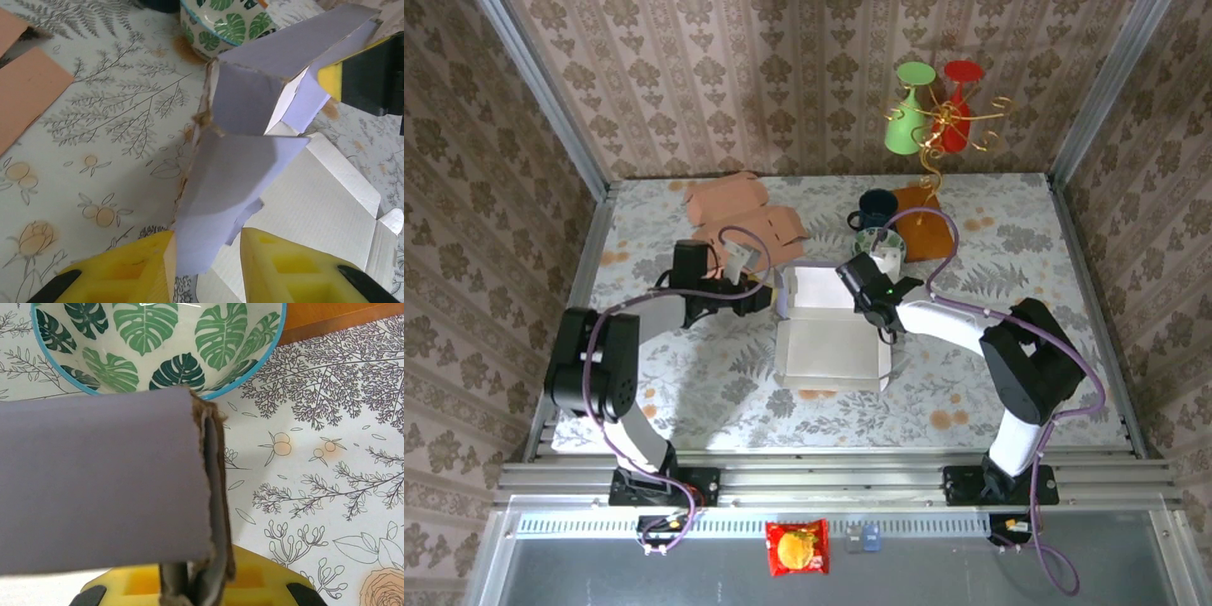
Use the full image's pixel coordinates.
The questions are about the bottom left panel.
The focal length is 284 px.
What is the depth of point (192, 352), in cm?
17.9
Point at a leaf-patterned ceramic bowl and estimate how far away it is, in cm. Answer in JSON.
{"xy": [162, 330], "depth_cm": 18.3}
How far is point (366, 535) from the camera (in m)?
0.162
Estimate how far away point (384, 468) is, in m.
0.173
